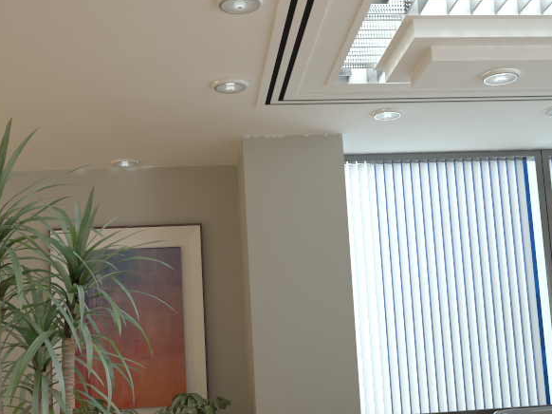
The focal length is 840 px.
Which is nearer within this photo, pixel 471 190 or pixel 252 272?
pixel 252 272

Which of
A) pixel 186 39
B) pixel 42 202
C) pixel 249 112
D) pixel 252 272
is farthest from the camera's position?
pixel 42 202

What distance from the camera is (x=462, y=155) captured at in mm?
7416

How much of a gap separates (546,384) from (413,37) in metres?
4.03

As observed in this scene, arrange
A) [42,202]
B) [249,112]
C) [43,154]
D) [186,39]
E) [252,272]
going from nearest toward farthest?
[186,39] → [249,112] → [252,272] → [43,154] → [42,202]

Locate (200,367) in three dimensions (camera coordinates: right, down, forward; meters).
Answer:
(-0.64, 1.37, 7.08)

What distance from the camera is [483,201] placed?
24.6 ft

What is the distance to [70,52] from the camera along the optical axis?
475 cm

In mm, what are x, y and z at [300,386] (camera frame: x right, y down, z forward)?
(182, 1357, 6254)

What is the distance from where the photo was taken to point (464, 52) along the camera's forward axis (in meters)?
4.64

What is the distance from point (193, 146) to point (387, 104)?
67.9 inches

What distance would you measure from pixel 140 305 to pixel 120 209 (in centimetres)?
86

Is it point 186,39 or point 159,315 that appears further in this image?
point 159,315

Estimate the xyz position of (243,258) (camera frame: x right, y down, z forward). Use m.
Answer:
(-0.28, 0.44, 7.09)

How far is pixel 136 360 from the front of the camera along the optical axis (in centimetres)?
705

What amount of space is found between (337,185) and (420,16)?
2.29 meters

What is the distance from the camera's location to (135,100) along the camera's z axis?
560cm

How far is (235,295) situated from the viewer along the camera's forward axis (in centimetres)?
727

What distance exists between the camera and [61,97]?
18.0 ft

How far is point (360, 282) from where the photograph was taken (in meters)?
7.23

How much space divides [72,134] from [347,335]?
2560 millimetres

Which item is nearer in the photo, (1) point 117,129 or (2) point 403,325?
(1) point 117,129

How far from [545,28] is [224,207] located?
3.57 metres
